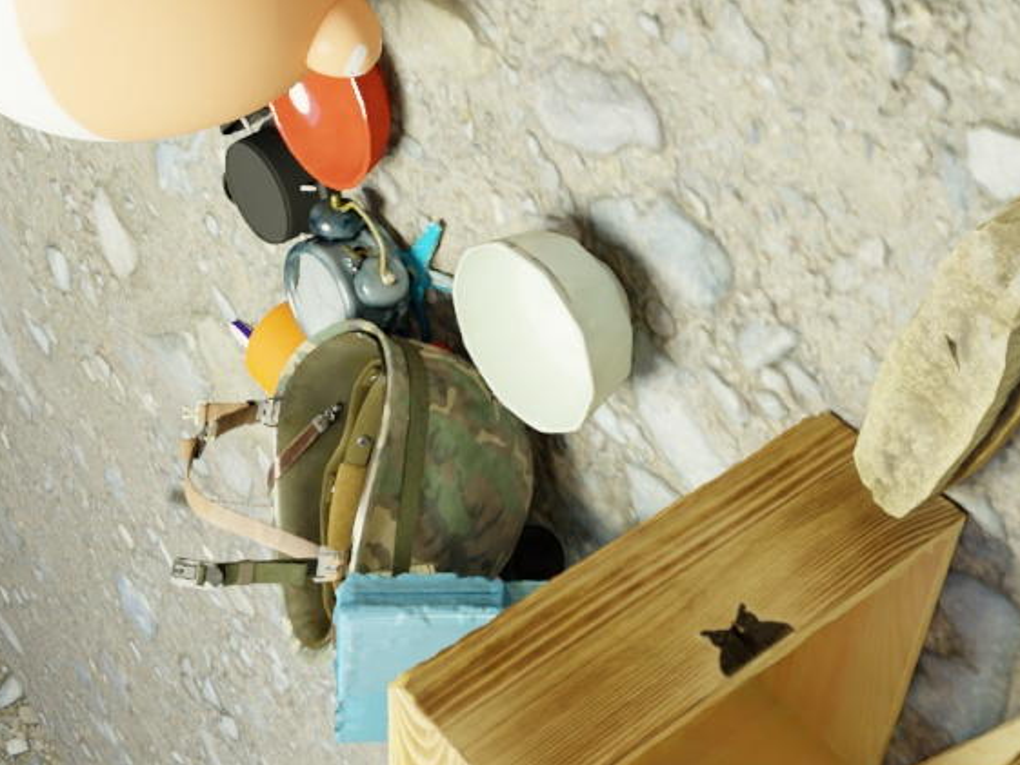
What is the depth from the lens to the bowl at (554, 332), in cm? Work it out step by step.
Opposite edges: (545, 231), (545, 434)
Actual span parallel to the image plane ≈ 11.4 cm
Apparent span = 434 - 231 = 203 px
Focal length ≈ 1670 px
Depth = focal length * actual span / apparent span = 1670 * 11.4 / 203 = 93.8 cm
